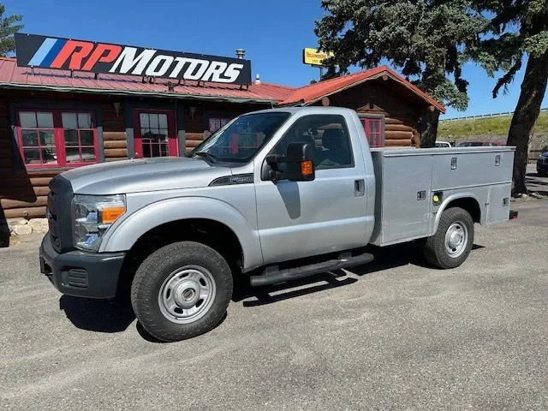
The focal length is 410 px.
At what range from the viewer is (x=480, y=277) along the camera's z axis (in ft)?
17.3

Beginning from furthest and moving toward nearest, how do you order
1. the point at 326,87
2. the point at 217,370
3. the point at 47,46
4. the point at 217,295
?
1. the point at 326,87
2. the point at 47,46
3. the point at 217,295
4. the point at 217,370

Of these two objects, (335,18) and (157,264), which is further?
(335,18)

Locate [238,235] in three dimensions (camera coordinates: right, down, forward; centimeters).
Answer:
(-33, 27, 383)

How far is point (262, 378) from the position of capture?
3062mm

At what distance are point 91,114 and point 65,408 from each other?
8.18 m

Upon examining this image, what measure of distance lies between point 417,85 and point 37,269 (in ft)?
50.7

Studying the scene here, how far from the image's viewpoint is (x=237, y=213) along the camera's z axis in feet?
12.5

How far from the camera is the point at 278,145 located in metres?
4.08

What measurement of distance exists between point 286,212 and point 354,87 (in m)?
9.23

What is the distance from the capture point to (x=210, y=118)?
10.8 metres

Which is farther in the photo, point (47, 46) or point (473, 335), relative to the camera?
point (47, 46)

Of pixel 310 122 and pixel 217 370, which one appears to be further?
pixel 310 122

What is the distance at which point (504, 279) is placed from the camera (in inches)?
204

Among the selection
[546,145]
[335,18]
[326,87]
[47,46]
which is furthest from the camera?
[546,145]

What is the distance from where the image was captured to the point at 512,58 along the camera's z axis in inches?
509

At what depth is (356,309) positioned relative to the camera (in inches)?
169

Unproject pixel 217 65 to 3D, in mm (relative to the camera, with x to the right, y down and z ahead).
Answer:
(-1537, -3836, 11352)

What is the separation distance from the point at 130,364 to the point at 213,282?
0.95m

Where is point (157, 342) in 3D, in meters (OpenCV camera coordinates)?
(-1.04, 1.22, 3.70)

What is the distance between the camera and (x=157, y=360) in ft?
11.0

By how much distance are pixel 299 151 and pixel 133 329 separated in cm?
230

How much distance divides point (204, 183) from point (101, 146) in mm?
7060
